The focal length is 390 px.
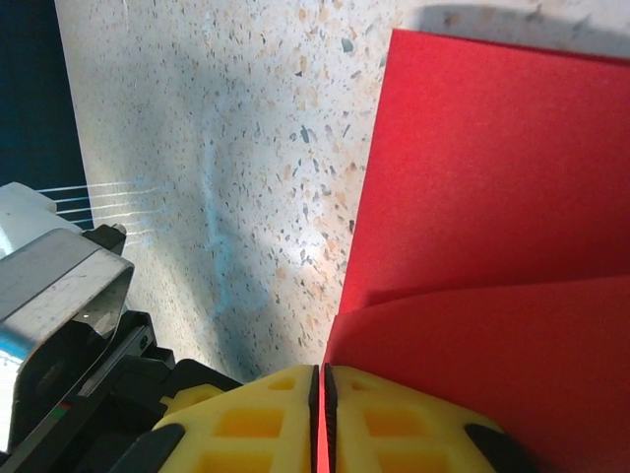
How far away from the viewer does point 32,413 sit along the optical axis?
0.362 feet

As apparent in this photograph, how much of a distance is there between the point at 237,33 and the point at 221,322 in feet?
0.427

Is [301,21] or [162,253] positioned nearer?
[301,21]

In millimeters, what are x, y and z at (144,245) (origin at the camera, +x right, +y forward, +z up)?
(-139, 309, -4)

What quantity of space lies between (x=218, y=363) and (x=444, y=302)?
17.3 centimetres

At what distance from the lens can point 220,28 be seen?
0.442 ft

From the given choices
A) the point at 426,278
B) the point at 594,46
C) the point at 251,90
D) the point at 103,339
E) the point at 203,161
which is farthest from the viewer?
the point at 203,161

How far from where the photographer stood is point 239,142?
140mm

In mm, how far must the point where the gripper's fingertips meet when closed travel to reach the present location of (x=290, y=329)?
44

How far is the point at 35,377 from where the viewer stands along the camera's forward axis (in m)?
0.096

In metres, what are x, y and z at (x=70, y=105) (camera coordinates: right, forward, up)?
(-0.356, 0.552, 0.194)

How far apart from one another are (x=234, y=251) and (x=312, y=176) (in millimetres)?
68

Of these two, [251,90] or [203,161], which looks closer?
[251,90]

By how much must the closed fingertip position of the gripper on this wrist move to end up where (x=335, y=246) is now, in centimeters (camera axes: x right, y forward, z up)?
(0.4, 1.3, 3.3)

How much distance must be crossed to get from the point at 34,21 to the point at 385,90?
0.621 meters

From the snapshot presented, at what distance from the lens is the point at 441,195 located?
6.8 centimetres

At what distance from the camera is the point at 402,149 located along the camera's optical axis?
7.3 cm

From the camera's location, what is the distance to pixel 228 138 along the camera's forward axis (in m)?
0.146

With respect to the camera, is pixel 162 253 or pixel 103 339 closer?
pixel 103 339

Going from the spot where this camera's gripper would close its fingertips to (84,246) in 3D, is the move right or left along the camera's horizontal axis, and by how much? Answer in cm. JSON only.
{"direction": "left", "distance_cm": 6.5}

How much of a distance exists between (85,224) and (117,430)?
57.0 cm

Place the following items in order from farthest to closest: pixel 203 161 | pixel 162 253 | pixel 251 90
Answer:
pixel 162 253
pixel 203 161
pixel 251 90

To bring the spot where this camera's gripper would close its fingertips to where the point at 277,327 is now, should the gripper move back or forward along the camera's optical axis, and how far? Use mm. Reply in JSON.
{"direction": "forward", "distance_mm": 51}

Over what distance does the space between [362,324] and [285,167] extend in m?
0.057

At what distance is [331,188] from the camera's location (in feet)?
0.337

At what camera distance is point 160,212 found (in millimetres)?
247

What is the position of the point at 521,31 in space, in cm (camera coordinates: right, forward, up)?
(3.1, 5.8, 3.2)
